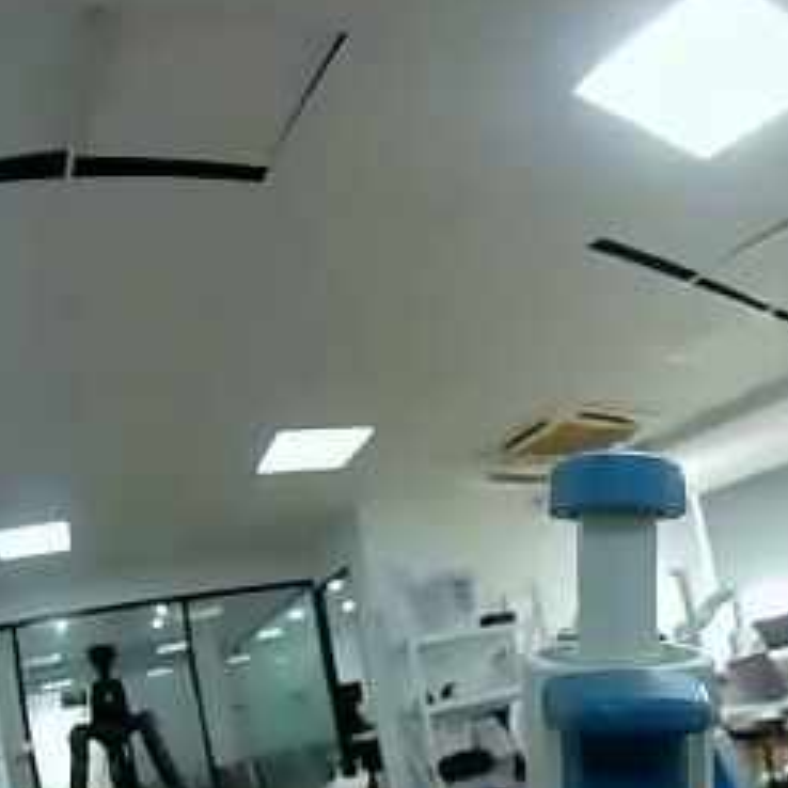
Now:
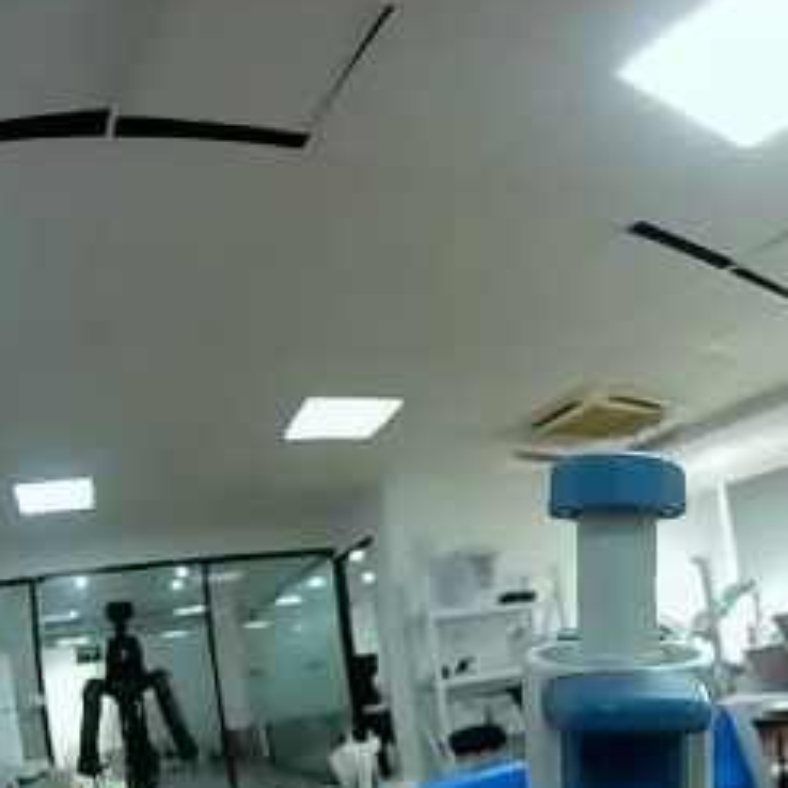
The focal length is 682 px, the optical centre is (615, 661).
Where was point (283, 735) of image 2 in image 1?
[272, 768]
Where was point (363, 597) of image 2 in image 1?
[344, 625]
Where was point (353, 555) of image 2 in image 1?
[332, 585]
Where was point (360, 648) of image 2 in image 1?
[344, 677]
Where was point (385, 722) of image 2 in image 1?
[373, 750]
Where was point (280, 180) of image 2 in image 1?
[238, 214]
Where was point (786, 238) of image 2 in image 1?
[748, 247]
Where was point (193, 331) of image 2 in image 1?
[161, 370]
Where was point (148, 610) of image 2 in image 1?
[131, 650]
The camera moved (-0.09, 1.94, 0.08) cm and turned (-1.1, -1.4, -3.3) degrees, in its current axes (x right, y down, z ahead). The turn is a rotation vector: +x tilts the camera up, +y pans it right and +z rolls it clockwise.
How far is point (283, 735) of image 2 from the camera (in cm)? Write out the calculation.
Match in image 1: (272, 768)
Lens distortion: too large to triangulate
Depth by eye ≈ 540.9 cm
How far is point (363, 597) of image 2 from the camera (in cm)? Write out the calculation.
Match in image 1: (344, 625)
Lens distortion: too large to triangulate
Depth by eye ≈ 587.1 cm
